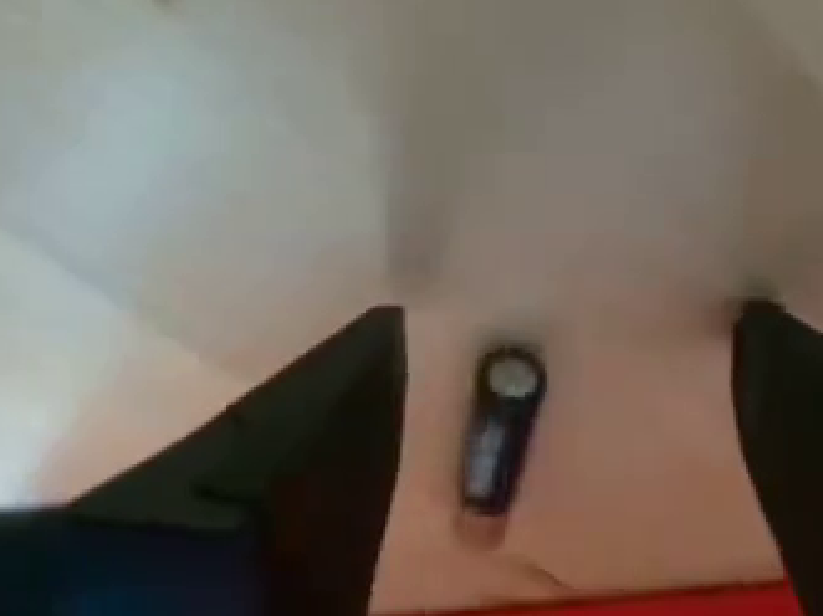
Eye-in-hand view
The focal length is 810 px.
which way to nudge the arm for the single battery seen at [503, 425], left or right left
